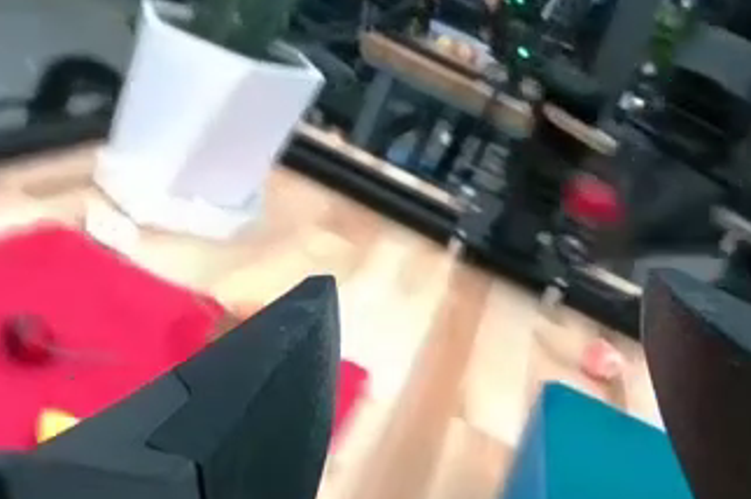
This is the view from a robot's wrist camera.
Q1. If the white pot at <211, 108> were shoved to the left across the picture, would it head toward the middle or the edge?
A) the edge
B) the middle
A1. A)

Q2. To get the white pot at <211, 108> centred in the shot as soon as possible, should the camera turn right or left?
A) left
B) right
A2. A)

